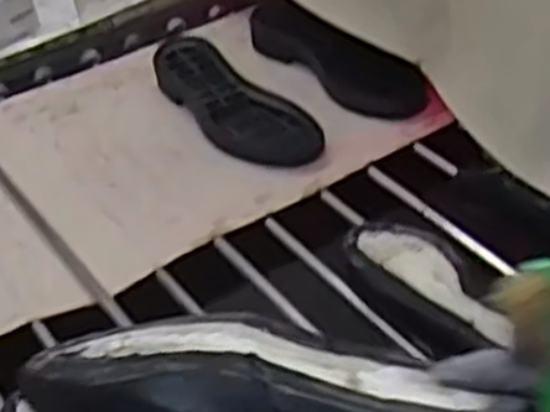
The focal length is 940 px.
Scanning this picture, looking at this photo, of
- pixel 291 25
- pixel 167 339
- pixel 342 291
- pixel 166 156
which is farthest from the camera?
pixel 291 25

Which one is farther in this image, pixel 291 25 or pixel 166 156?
pixel 291 25

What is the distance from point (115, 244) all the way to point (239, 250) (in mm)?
118

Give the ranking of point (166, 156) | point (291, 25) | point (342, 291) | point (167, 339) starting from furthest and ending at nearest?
point (291, 25) > point (166, 156) > point (342, 291) > point (167, 339)

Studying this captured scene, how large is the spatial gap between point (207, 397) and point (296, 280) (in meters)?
0.43

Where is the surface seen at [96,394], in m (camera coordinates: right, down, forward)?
(-0.079, 0.083, 0.407)

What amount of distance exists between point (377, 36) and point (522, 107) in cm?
22.5

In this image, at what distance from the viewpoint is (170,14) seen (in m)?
1.21

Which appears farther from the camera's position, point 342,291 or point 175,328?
point 342,291

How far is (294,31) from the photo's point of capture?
1.07 metres

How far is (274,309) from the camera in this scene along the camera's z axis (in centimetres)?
78.0

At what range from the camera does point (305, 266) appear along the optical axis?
0.82m

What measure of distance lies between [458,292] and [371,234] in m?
0.11

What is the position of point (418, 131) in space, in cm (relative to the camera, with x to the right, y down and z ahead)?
(14.4, -7.4, 96.9)

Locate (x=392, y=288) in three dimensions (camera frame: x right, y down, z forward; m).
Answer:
(0.088, 0.063, 0.710)

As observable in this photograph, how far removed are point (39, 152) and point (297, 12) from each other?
322 millimetres

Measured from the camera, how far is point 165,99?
3.377ft

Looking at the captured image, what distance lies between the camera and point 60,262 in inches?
33.42

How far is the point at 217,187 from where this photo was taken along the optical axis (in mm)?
905

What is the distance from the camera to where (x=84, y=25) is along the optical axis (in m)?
1.15

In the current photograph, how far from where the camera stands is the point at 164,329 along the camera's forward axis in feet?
1.44

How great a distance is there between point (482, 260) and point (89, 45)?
576mm

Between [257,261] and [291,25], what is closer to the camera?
[257,261]
